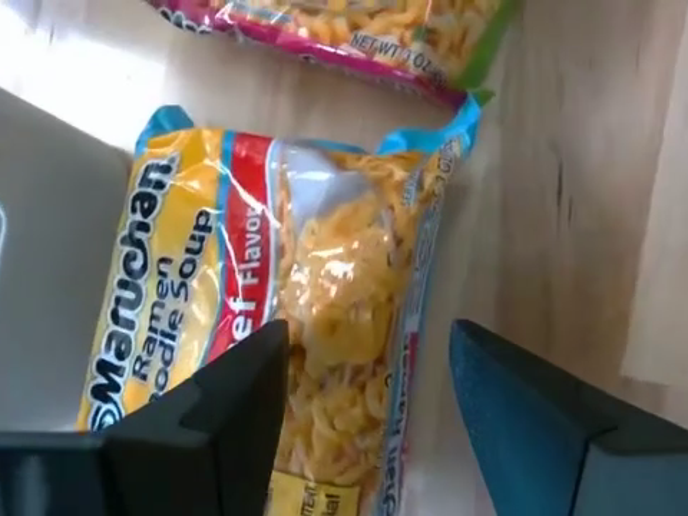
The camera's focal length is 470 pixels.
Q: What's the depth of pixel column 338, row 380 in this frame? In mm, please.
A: About 108 millimetres.
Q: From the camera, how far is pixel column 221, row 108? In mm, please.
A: About 177 millimetres.
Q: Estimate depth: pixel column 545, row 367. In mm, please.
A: About 81 millimetres.
